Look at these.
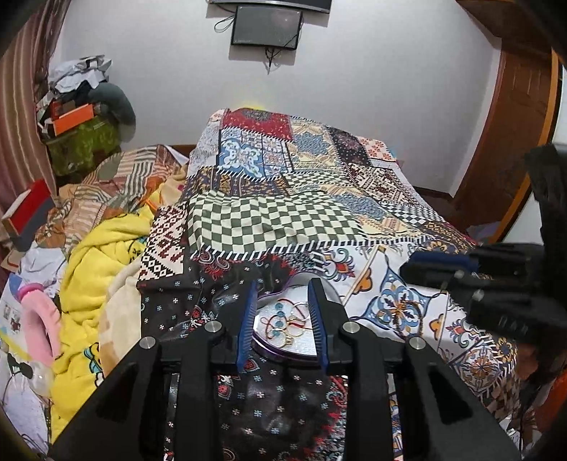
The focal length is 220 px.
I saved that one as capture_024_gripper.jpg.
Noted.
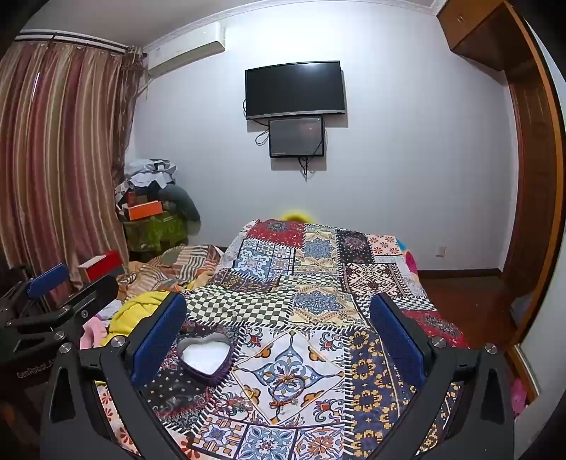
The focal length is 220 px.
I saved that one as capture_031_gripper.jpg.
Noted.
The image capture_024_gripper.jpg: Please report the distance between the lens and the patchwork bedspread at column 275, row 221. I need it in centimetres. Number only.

31.9

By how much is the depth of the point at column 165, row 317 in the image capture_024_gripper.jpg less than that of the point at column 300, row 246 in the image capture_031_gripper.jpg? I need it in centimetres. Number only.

67.7

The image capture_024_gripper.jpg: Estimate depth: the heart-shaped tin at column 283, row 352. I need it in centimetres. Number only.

16.7

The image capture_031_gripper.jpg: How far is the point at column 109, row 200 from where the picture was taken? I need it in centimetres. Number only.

149.9

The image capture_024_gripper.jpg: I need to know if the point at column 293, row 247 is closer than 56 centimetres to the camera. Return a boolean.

true

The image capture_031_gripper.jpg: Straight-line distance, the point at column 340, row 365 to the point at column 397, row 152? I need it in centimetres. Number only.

152.8

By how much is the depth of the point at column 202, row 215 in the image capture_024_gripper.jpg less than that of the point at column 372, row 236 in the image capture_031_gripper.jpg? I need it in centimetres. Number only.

61.6

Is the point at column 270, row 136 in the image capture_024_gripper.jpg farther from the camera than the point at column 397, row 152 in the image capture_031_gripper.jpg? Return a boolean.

false

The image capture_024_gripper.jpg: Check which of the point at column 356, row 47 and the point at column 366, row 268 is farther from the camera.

point at column 356, row 47

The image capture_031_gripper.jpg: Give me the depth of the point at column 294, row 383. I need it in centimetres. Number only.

29.2

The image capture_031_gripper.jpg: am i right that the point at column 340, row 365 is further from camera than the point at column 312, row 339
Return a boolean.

false

